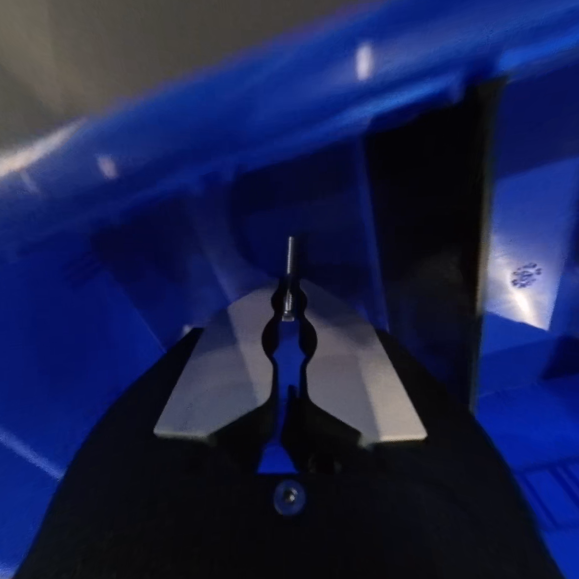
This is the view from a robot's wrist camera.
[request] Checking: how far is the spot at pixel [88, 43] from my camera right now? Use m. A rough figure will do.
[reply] Estimated at 0.10 m.
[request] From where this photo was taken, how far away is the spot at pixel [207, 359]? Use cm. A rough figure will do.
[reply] Maybe 8 cm.
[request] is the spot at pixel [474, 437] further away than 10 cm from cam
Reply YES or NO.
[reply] NO
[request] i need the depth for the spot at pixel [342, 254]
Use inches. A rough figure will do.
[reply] Somewhere near 5 in.
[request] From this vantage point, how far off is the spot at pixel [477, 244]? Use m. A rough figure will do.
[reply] 0.07 m, roughly.
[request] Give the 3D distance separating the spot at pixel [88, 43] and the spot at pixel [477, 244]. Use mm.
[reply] They're about 140 mm apart.
